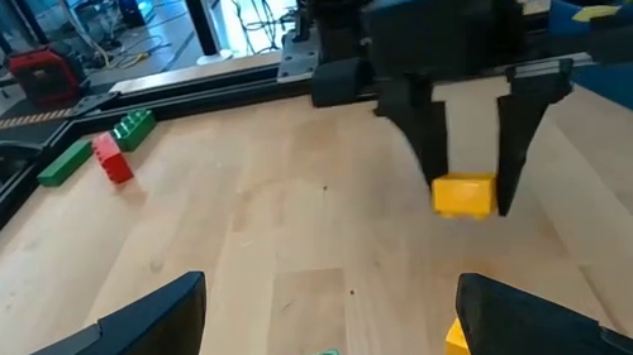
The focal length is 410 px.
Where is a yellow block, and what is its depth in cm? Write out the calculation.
Pixel: (463, 191)
Edge pixels: (433, 195), (494, 195)
Size in the image = 494 - 433 = 61 px
Actual size: about 3.3 cm
Depth = focal length * actual size / size in the image = 410 * 3.3 / 61 = 22.2 cm
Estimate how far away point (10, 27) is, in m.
3.62
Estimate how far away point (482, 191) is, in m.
0.23
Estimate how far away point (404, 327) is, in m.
0.24
